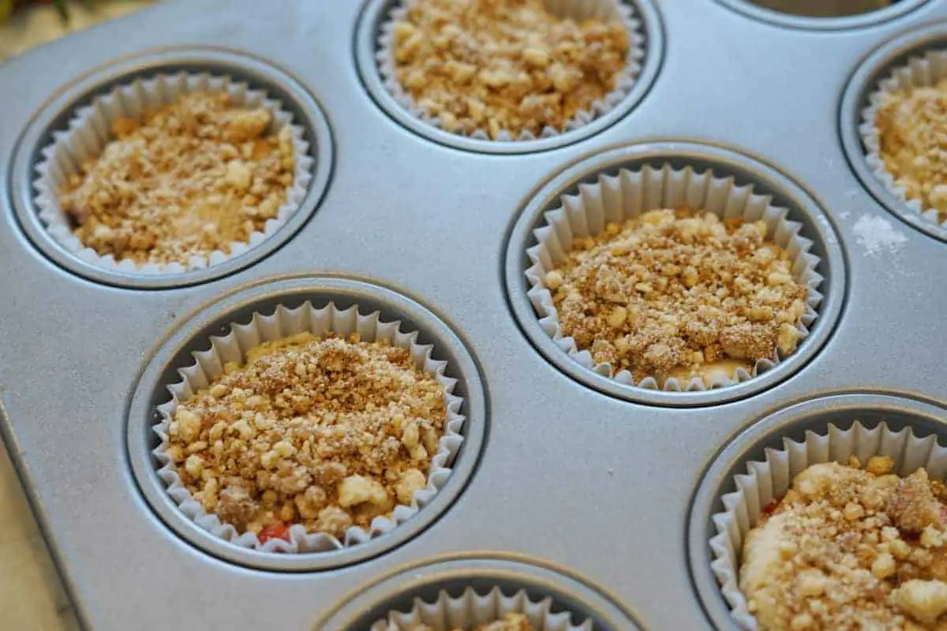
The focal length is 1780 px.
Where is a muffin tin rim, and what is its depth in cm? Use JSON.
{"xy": [276, 297], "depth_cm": 37.0}
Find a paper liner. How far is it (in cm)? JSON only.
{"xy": [275, 333], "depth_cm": 37.4}
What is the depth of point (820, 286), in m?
0.369
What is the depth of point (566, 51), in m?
0.414
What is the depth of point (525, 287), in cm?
37.1
